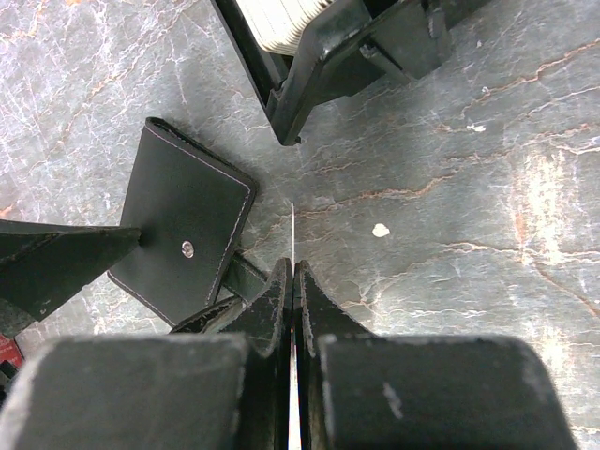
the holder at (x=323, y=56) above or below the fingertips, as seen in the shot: above
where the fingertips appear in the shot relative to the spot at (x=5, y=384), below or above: above
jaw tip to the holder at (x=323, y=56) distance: 89mm
